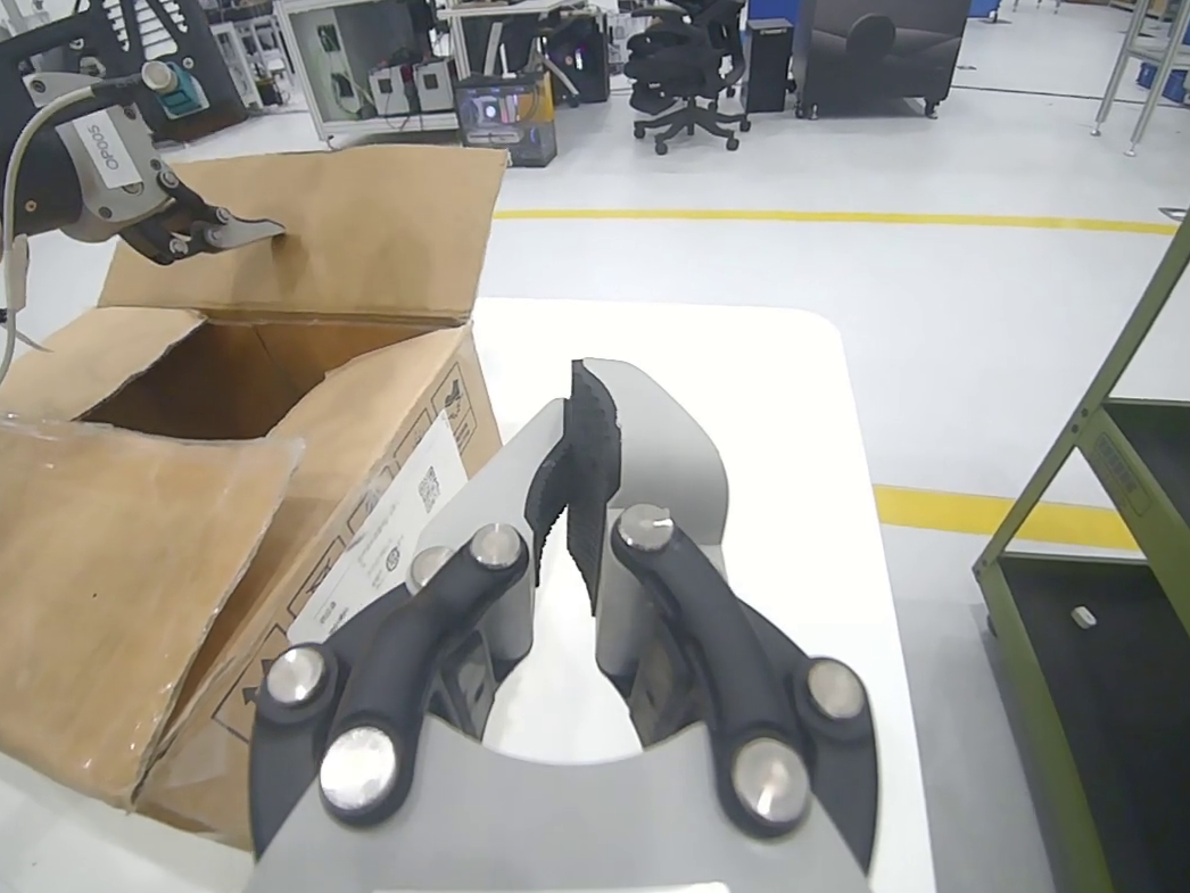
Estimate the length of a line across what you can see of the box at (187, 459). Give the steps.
Real span ≈ 30.9 cm
Edge pixels: (4, 751), (383, 147)
Span in the image = √((383 - 4)² + (751 - 147)²) = 713 px
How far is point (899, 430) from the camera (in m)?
1.226
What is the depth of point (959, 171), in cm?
224.4
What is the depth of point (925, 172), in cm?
226.8
